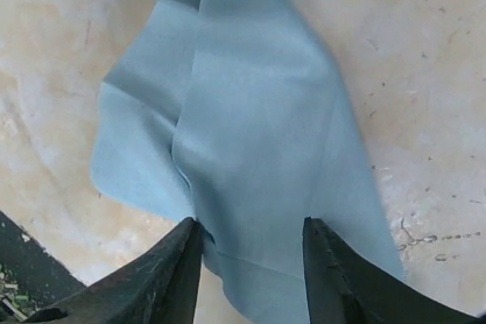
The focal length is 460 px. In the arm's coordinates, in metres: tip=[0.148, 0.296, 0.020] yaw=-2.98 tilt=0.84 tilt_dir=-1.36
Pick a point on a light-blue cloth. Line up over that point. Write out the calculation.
Light-blue cloth: pixel (227, 126)
Going straight down, the gripper lands at: (256, 221)
Error right in the picture ≈ -0.010 m
Error up in the picture ≈ 0.033 m
Picture right, in the arm's axes = (cos(yaw), sin(yaw)) = (cos(-2.98), sin(-2.98)) = (-0.987, -0.161)
Picture up, in the arm's axes = (-sin(yaw), cos(yaw)) = (0.161, -0.987)
Move = error right × picture right + error up × picture up = -0.010 × (-0.987, -0.161) + 0.033 × (0.161, -0.987) = (0.015, -0.031) m
Goal = tip + move = (0.148, 0.296) + (0.015, -0.031) = (0.163, 0.265) m
Length of the move = √(0.015² + (-0.031)²) = 0.034 m
Lined up already (within 0.02 m)? 0.034 ≥ 0.02, so no
